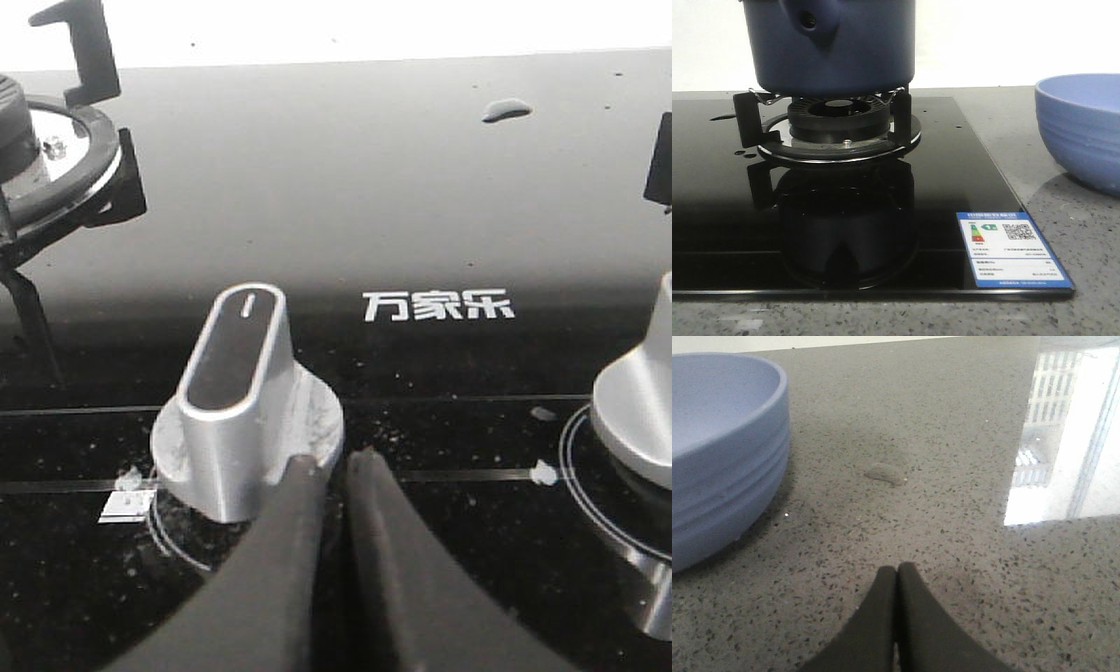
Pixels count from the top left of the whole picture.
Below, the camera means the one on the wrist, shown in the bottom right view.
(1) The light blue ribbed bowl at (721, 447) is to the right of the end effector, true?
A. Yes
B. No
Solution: B
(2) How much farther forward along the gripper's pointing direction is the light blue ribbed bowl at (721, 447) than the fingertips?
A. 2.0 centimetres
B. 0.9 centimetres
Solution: A
